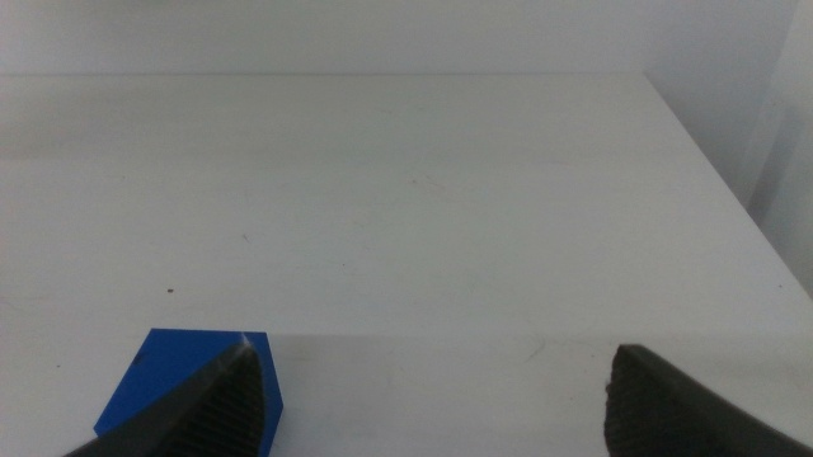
Along the gripper's pointing direction, the blue cube seen at (168, 361) lies ahead of the fingertips by 107 millimetres.
With the gripper as reference, the blue cube seen at (168, 361) sits to the left.
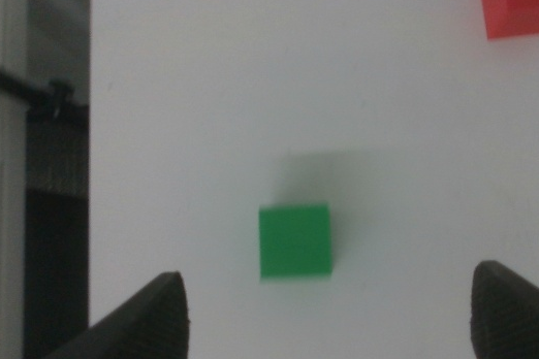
Along the gripper's pointing direction, the green cube seen at (294, 241) lies ahead of the fingertips by 186 millimetres.
With the gripper as reference, the green cube seen at (294, 241) sits to the left.
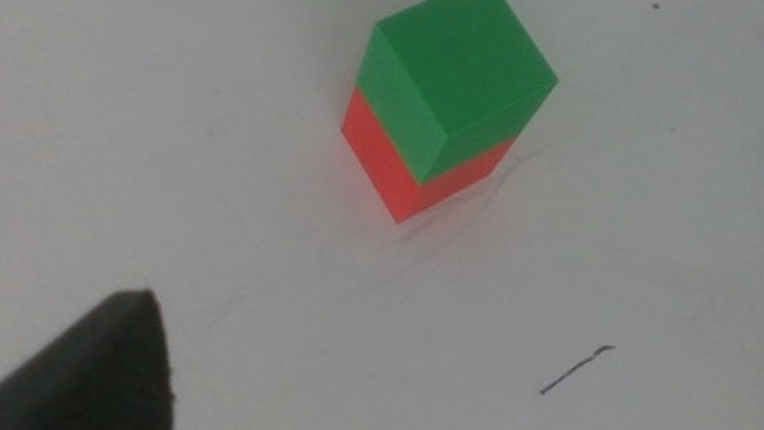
Along the gripper's pointing direction, the green cube seen at (452, 69) lies ahead of the fingertips by 231 millimetres.
With the gripper as reference, the red cube seen at (382, 158) sits to the left.
